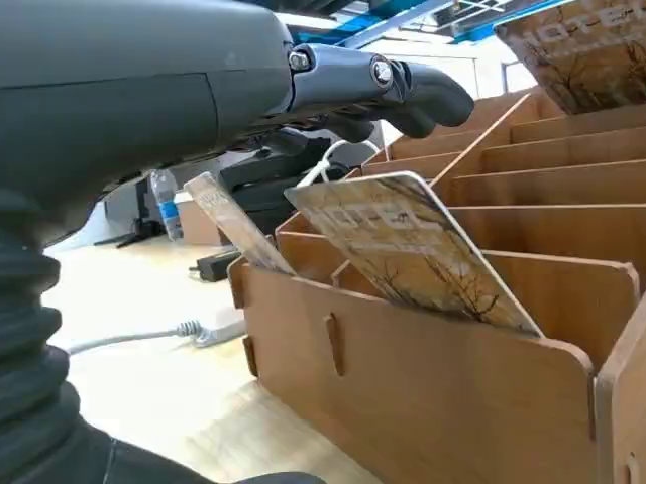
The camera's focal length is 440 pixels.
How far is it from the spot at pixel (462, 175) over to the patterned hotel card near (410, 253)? Around 9.9 cm.
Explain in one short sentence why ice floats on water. Ice floats because it is less dense than liquid water.
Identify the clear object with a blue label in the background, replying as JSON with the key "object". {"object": "water bottle"}
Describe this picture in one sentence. A dark robotic hand reaches over a brown wooden holder with several slots, some holding printed cards, on a light tabletop with a white cable and a water bottle in the background.
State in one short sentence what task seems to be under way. The robot seems to be placing cards into a slotted holder or taking them out.
